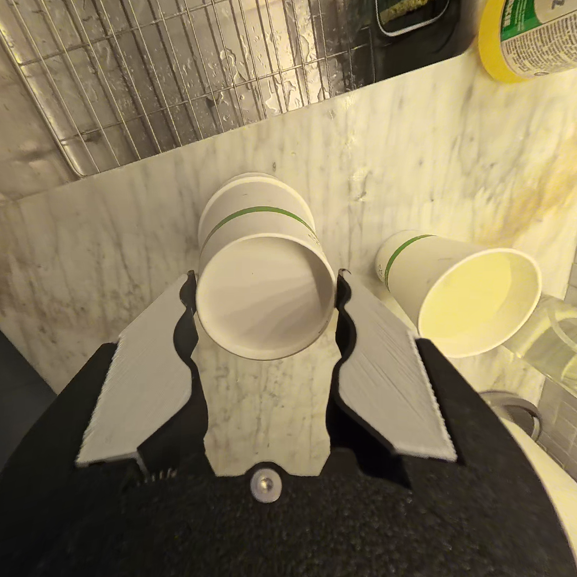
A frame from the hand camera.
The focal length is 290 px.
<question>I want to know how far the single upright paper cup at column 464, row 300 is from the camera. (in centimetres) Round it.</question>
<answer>24</answer>
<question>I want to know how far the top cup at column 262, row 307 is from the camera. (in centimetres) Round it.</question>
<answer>13</answer>
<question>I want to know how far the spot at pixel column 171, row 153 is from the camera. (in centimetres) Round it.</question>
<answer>24</answer>
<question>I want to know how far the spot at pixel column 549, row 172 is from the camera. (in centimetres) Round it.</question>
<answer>30</answer>
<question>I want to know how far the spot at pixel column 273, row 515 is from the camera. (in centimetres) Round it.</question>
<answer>5</answer>
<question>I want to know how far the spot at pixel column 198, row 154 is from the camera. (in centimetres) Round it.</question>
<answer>24</answer>
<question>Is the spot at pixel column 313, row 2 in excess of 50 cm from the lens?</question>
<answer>No</answer>
